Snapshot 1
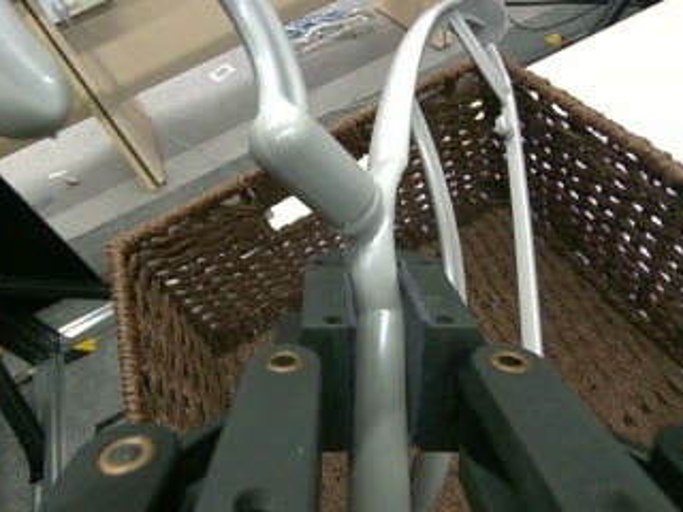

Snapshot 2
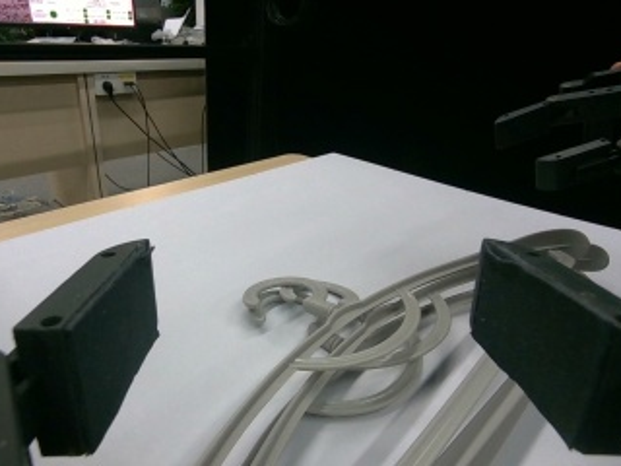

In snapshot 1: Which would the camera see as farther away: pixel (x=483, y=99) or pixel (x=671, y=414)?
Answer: As for pixel (x=483, y=99) and pixel (x=671, y=414), the farther away is pixel (x=483, y=99).
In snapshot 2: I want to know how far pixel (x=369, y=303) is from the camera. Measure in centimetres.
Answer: Seen from the camera, pixel (x=369, y=303) lies at a depth of 30.0 centimeters.
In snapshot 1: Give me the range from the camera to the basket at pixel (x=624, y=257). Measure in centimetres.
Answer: The basket at pixel (x=624, y=257) lies at roughly 25.1 centimeters from the camera.
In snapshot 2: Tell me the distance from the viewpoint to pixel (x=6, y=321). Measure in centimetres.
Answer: Pixel (x=6, y=321) sits 29.3 centimeters from the camera.
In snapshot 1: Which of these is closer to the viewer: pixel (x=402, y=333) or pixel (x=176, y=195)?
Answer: Looking at pixel (x=402, y=333) and pixel (x=176, y=195), what sits nearer the lens is pixel (x=402, y=333).
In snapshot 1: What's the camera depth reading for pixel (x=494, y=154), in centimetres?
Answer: The image puts pixel (x=494, y=154) at a depth of 31.9 centimeters.
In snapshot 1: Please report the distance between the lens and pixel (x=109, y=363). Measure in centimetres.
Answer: The camera is separated from pixel (x=109, y=363) by 111.3 centimeters.
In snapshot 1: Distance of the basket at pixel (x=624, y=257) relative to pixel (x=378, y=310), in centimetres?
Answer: A string stretched from pixel (x=378, y=310) to the basket at pixel (x=624, y=257) would measure 21.6 centimeters.
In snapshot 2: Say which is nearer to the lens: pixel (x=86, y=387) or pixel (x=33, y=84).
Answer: Comparing pixel (x=86, y=387) with pixel (x=33, y=84), the nearer to the camera is pixel (x=86, y=387).
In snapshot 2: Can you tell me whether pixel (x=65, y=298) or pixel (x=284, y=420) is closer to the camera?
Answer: Of pixel (x=65, y=298) and pixel (x=284, y=420), the lower depth value goes to pixel (x=65, y=298).
